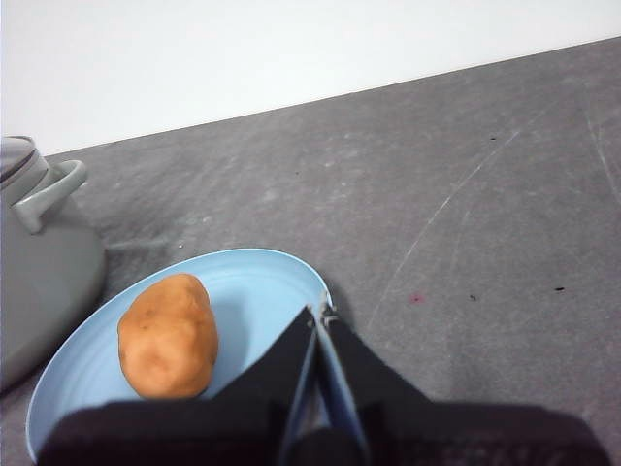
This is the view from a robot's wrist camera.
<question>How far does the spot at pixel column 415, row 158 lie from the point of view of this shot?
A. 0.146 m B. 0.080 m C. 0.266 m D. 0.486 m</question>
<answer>D</answer>
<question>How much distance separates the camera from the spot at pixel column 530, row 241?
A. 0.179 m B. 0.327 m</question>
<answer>B</answer>
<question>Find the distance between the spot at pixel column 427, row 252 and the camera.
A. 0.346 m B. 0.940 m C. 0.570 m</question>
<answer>A</answer>
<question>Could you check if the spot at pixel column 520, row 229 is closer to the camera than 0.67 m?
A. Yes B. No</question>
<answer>A</answer>
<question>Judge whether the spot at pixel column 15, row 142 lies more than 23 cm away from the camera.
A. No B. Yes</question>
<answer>B</answer>
